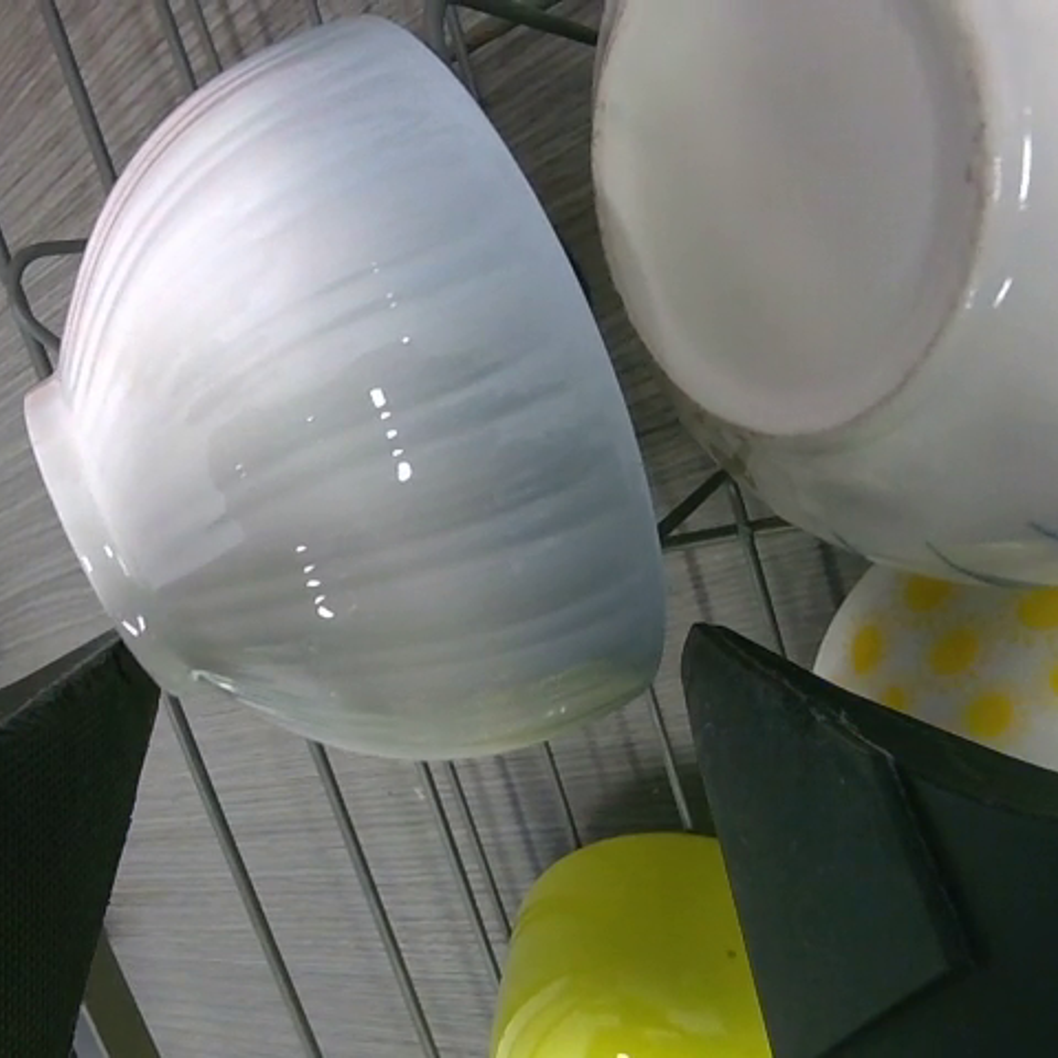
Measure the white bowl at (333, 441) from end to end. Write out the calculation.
Physical size ~ 9.1 cm
Endpoints: (189, 99), (470, 753)
Size in the image = sqrt((470 - 189)**2 + (753 - 99)**2) = 712 px
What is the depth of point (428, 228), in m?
0.092
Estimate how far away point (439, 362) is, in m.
0.091
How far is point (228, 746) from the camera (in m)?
0.313
